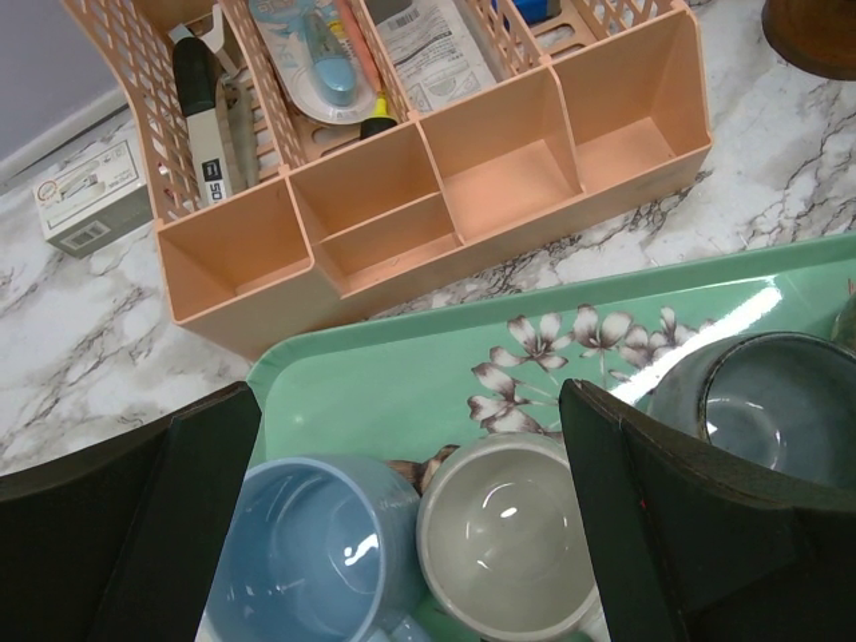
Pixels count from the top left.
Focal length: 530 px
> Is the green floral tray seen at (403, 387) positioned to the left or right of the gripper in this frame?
Left.
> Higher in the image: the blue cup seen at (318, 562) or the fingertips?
The fingertips.
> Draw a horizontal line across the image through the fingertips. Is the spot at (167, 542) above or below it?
Below.
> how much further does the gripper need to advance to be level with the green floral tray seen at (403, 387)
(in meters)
Roughly 0.103 m.
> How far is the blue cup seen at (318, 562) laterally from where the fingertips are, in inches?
2.4 in left.
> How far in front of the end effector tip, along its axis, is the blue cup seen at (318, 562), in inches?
Roughly 0.4 in.
